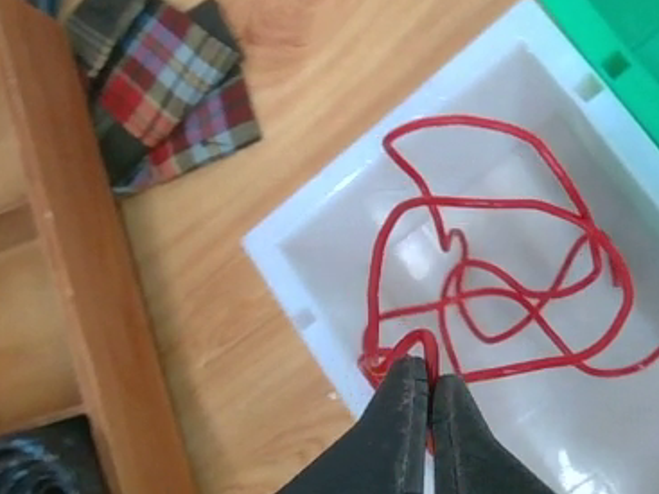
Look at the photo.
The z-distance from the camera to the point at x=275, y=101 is 35.4 cm.
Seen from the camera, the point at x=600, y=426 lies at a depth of 27.7 cm.
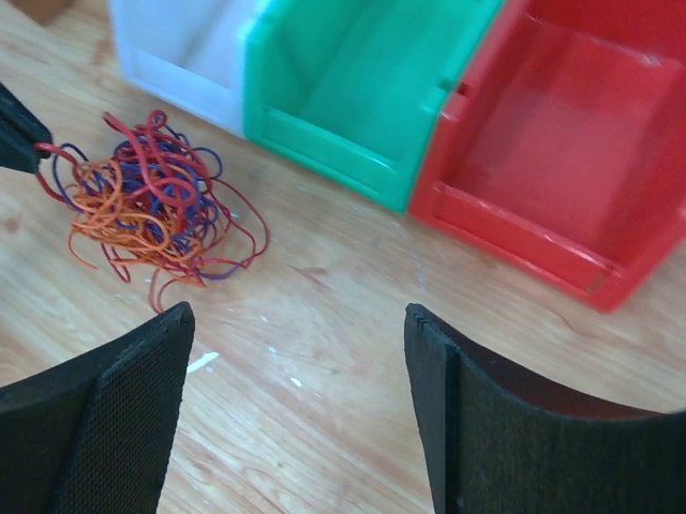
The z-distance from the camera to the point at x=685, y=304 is 26.3 cm.
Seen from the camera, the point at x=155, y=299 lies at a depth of 32.5 cm.
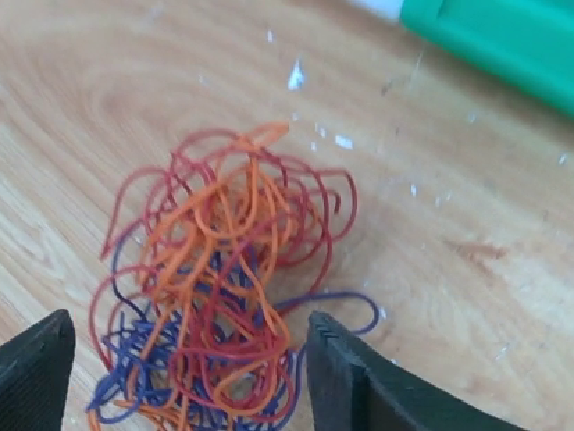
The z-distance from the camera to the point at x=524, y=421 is 22.5 cm.
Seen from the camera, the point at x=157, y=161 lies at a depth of 29.0 cm.
